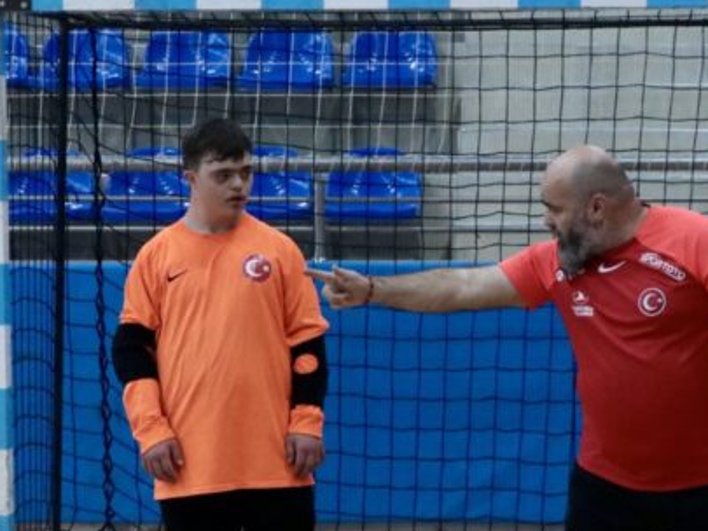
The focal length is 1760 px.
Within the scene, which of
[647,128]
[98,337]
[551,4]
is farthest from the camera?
[647,128]

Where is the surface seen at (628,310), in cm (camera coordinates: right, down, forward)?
(76, 12, 480)

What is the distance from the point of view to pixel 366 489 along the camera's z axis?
8.57 m

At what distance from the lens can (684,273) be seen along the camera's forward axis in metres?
4.73

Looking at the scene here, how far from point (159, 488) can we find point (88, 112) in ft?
19.3

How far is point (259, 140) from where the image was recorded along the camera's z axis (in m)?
10.8

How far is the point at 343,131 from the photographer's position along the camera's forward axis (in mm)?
10483

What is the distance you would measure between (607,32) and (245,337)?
239 inches

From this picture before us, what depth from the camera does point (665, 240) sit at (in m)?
4.77

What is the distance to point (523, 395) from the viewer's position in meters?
8.47

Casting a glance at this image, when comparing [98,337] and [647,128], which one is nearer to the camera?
[98,337]

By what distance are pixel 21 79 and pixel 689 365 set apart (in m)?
4.33

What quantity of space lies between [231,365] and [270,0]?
5.77 feet

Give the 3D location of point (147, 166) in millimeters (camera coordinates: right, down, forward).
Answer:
(-933, -448, 8088)

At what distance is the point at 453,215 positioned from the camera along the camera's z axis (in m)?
9.12

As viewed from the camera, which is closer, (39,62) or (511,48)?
(39,62)

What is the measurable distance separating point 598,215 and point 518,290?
46 cm

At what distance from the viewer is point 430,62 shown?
1037 centimetres

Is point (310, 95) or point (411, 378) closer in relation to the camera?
point (411, 378)

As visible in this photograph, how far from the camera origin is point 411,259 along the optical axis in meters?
9.16

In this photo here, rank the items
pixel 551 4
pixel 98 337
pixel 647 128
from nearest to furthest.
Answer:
pixel 551 4
pixel 98 337
pixel 647 128

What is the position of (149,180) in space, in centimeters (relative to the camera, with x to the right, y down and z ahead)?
(-116, -48, 1014)

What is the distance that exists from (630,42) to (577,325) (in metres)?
5.97
